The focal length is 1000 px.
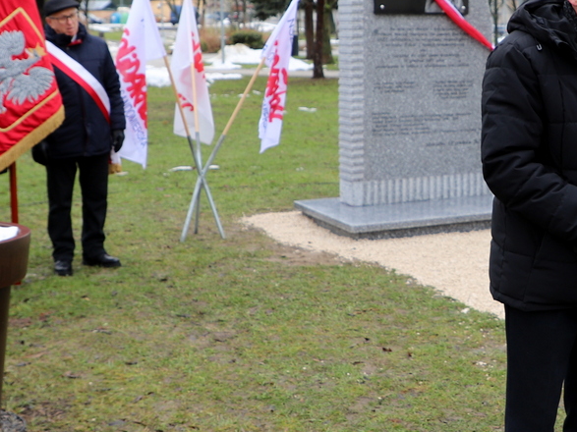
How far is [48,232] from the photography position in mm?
8595

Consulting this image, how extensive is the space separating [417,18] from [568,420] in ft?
22.0

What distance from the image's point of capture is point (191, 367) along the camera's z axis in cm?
584

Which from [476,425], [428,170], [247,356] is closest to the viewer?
[476,425]

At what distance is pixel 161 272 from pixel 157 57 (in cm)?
225

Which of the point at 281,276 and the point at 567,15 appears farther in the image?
the point at 281,276

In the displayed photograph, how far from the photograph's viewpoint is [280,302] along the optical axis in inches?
280

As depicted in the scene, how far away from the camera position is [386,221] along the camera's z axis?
9.30 metres

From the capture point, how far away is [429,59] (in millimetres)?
9633

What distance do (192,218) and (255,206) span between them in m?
1.35

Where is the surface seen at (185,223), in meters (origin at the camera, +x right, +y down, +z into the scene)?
(-0.92, 0.06, 9.67)

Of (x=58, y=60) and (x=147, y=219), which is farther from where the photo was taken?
(x=147, y=219)

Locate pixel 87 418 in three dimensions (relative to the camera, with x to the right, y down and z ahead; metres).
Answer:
(-0.92, 0.96, 5.15)

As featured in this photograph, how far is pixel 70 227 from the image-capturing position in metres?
8.11

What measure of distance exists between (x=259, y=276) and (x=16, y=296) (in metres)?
1.68

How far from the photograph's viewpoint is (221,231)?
31.2 ft

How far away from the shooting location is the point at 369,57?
31.0ft

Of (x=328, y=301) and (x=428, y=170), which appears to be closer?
(x=328, y=301)

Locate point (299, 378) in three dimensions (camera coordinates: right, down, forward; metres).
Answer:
(0.07, 0.87, 5.56)

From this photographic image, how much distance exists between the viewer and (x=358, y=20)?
937cm

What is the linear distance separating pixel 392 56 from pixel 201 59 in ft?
5.93

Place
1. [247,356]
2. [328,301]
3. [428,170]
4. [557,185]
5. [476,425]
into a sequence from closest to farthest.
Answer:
[557,185] → [476,425] → [247,356] → [328,301] → [428,170]

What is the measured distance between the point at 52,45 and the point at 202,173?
211 centimetres
